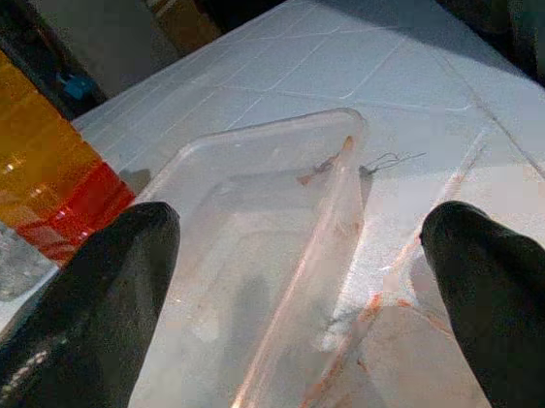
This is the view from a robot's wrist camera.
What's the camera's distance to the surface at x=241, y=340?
15.3 cm
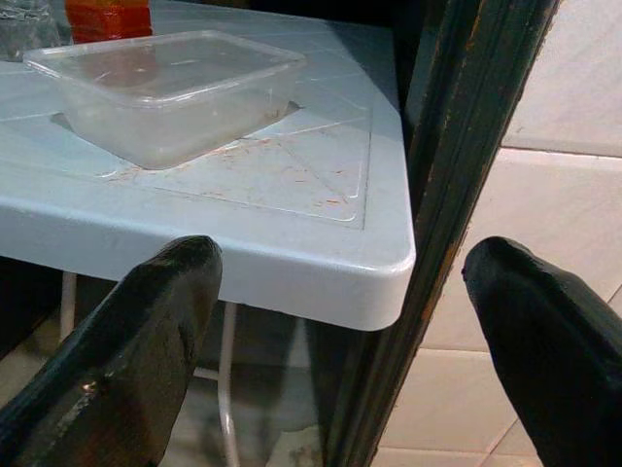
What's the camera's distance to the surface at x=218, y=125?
25.1 cm
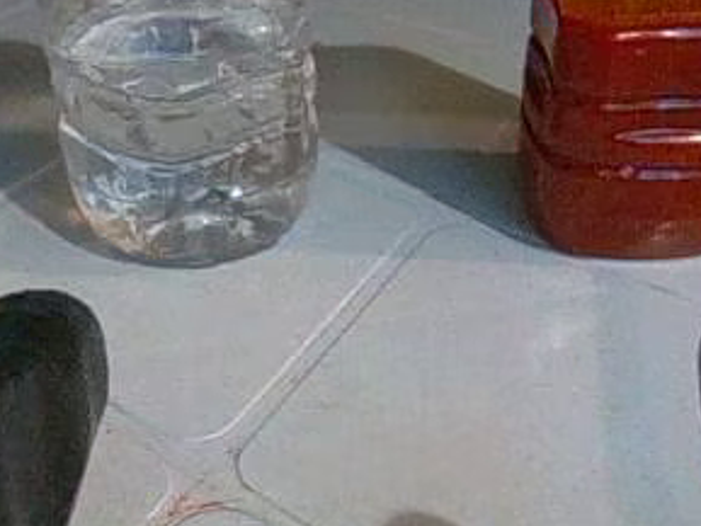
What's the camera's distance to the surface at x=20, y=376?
8.2 cm
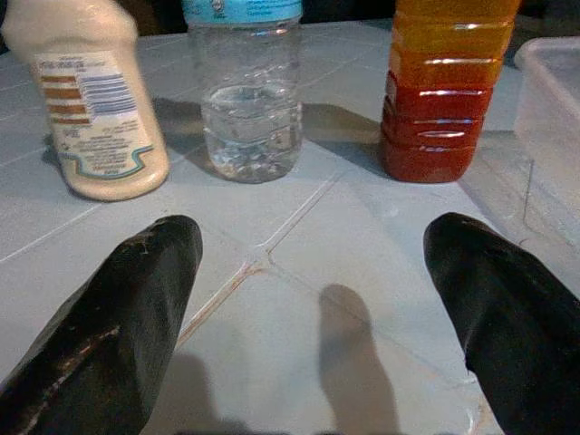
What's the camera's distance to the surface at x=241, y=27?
17.7 cm
